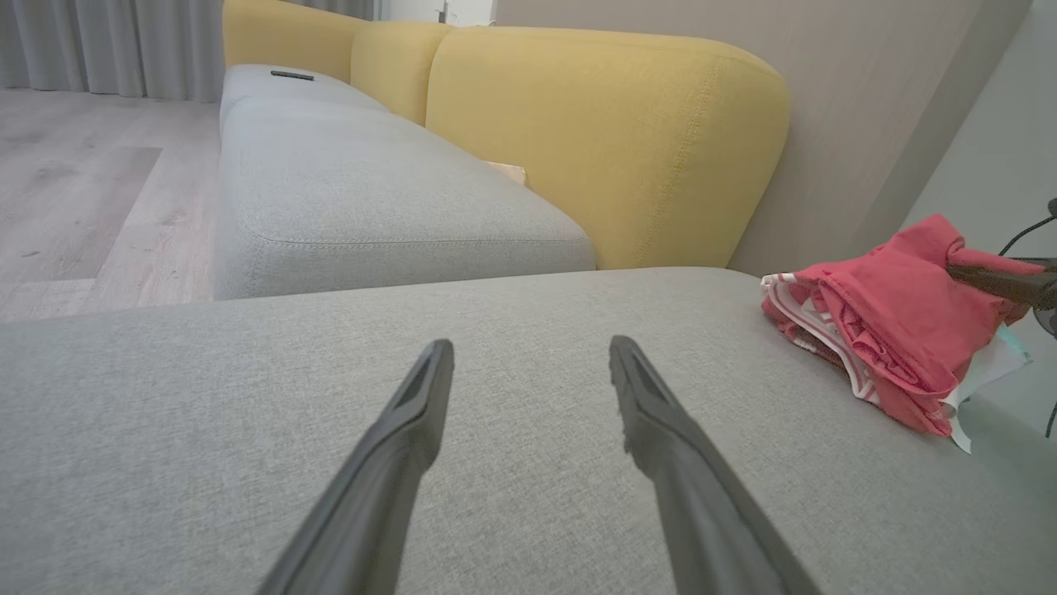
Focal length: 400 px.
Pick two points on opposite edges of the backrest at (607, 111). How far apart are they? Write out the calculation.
Physical size ≈ 43.6 cm
Edges: (597, 257), (613, 32)
Size in pixels = √((613 − 597)² + (257 − 32)²) = 226 px
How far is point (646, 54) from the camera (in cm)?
68.4
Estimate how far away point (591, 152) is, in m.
0.77
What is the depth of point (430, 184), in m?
0.65
